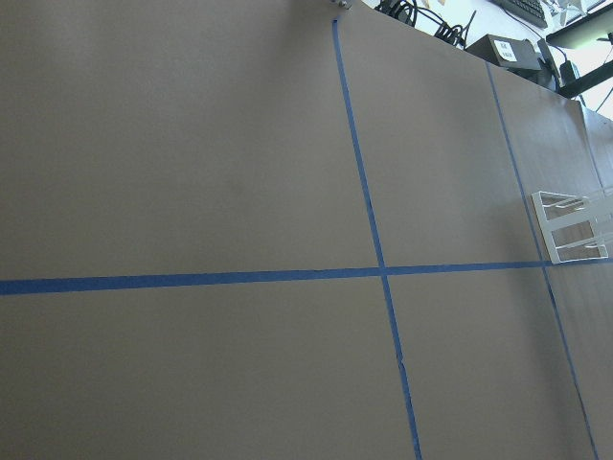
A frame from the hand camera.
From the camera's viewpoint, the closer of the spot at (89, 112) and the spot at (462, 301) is the spot at (89, 112).
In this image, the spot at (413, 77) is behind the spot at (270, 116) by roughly 20 centimeters.
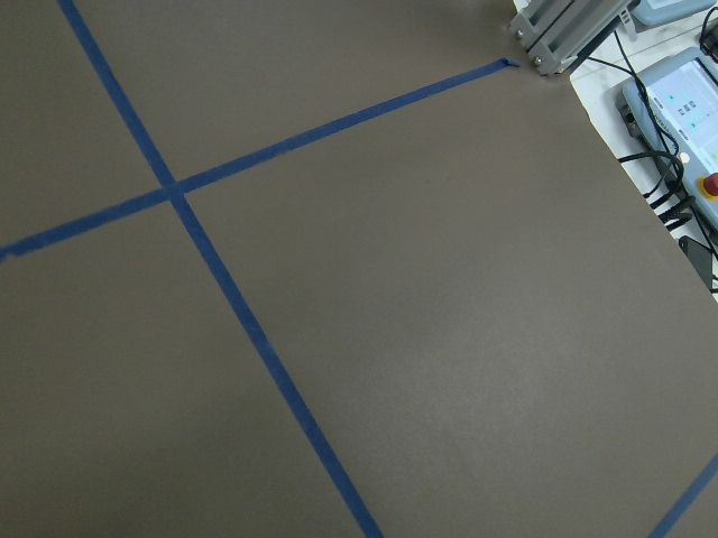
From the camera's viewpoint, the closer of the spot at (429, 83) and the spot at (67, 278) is the spot at (67, 278).
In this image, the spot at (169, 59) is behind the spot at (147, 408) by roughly 8 centimeters.
